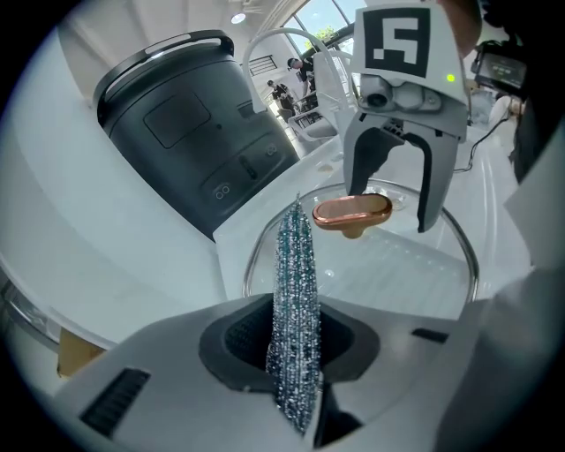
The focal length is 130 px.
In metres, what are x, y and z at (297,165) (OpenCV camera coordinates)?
(0.038, -0.171, 0.357)

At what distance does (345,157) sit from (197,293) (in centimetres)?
27.8

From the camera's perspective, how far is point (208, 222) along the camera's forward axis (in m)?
0.383

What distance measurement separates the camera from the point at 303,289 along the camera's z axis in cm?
7.0

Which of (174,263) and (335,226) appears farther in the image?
(174,263)

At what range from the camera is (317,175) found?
31.7 cm

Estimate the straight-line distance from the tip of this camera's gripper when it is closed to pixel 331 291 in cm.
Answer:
9.1

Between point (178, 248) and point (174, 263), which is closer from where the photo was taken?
point (174, 263)

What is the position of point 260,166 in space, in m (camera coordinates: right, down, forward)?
(-0.082, -0.209, 0.443)

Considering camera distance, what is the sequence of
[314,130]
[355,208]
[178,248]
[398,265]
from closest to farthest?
[355,208] → [398,265] → [178,248] → [314,130]

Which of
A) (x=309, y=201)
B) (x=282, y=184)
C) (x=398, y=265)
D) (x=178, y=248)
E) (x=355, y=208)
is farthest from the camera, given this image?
(x=282, y=184)

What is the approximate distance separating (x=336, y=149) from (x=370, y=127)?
0.282 metres

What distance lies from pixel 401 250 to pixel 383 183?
0.127m

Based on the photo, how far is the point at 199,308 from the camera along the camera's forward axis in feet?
0.476

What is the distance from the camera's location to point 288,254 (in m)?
0.079

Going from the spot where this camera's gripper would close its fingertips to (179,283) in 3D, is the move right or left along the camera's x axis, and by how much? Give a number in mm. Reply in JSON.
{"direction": "left", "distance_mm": 153}

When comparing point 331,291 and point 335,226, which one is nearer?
point 335,226

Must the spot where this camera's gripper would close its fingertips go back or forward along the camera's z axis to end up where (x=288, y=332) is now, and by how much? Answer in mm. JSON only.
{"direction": "back", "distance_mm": 52}

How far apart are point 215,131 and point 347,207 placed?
0.418 meters

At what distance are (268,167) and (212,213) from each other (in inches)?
10.15

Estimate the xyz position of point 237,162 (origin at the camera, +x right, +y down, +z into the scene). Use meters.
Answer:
(-0.147, -0.199, 0.387)

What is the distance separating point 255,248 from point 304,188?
0.586ft

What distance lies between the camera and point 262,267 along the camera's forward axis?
8.25 inches

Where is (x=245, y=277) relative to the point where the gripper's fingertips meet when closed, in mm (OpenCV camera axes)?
(-65, 26, 78)

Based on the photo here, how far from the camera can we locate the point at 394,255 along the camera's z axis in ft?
0.501

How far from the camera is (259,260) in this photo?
218 mm

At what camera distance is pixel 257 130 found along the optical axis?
39.7 cm
